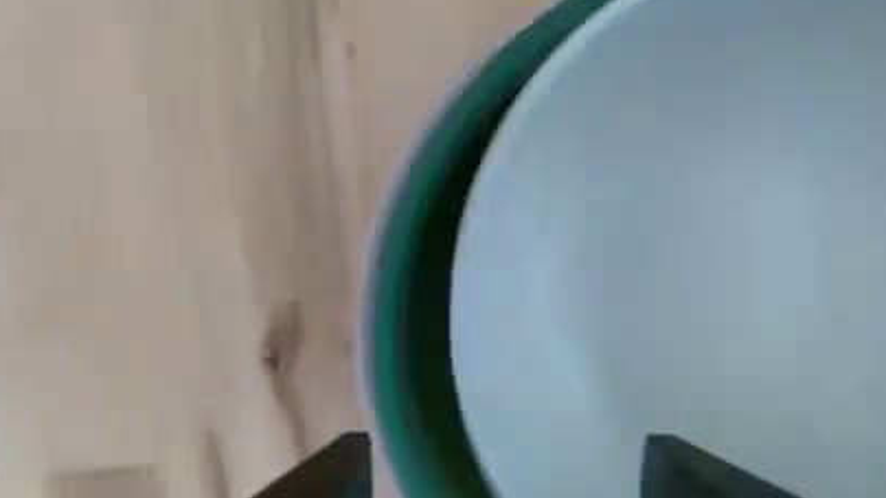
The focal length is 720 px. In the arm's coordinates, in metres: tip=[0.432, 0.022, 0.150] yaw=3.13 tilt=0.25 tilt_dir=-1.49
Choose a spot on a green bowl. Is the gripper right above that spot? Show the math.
Green bowl: at (409, 380)
Spot straight below the gripper: (483, 351)
Gap right in the picture ≈ -0.021 m
Gap up in the picture ≈ 0.004 m
Picture right, in the arm's axes = (cos(yaw), sin(yaw)) = (cos(3.13), sin(3.13)) = (-1.000, 0.012)
Picture up, in the arm's axes = (-sin(yaw), cos(yaw)) = (-0.012, -1.000)
Move = gap right × picture right + gap up × picture up = -0.021 × (-1.000, 0.012) + 0.004 × (-0.012, -1.000) = (0.021, -0.004) m
Target = tip + move = (0.432, 0.022) + (0.021, -0.004) = (0.453, 0.018) m
Distance to move = √(0.021² + (-0.004)²) = 0.021 m
Lined up (within 0.02 m)? 0.021 ≥ 0.02, so no
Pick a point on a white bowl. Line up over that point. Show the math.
White bowl: at (876, 303)
Spot straight below the gripper: (483, 351)
Gap right in the picture ≈ 0.097 m
Gap up in the picture ≈ 0.022 m
Picture right, in the arm's axes = (cos(yaw), sin(yaw)) = (cos(3.13), sin(3.13)) = (-1.000, 0.012)
Picture up, in the arm's axes = (-sin(yaw), cos(yaw)) = (-0.012, -1.000)
Move = gap right × picture right + gap up × picture up = 0.097 × (-1.000, 0.012) + 0.022 × (-0.012, -1.000) = (-0.097, -0.021) m
Target = tip + move = (0.432, 0.022) + (-0.097, -0.021) = (0.335, 0.001) m
Distance to move = √((-0.097)² + (-0.021)²) = 0.099 m
Lined up before the move (within 0.02 m)? 0.099 ≥ 0.02, so no
